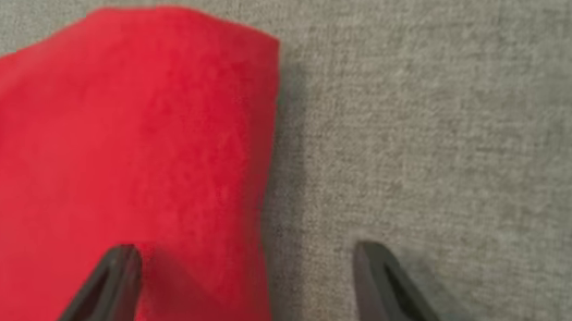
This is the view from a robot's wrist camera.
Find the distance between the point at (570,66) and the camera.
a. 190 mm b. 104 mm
b
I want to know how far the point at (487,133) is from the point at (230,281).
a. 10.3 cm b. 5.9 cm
b
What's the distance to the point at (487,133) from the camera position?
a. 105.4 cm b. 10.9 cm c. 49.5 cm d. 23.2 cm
b
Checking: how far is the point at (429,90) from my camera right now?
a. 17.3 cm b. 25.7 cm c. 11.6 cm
c
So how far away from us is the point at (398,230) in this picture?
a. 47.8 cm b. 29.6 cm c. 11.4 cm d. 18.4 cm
c
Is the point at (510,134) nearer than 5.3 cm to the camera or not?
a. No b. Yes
a
